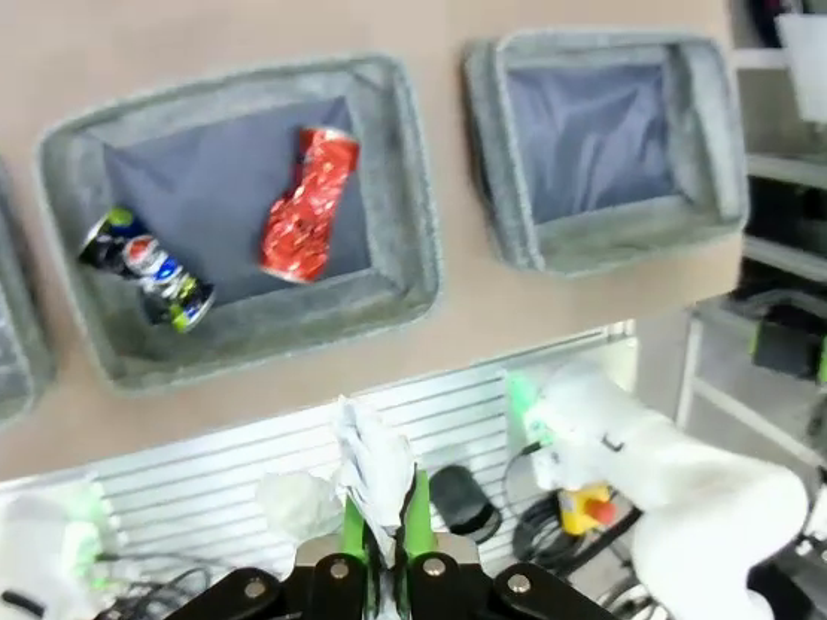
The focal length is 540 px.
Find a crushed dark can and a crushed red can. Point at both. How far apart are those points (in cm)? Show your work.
Crushed dark can: pixel (119, 246), depth ≈ 37.7 cm
Crushed red can: pixel (295, 246), depth ≈ 42.1 cm
Offset in the image plane ≈ 13.1 cm
Depth offset = 42.1 − 37.7 = 4.4 cm
Total distance = √(offset in the image plane² + depth offset²) = √(13.1² + 4.4²) = 13.8 cm
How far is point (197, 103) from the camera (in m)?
0.386
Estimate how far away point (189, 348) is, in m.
0.466
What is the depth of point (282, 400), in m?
0.521
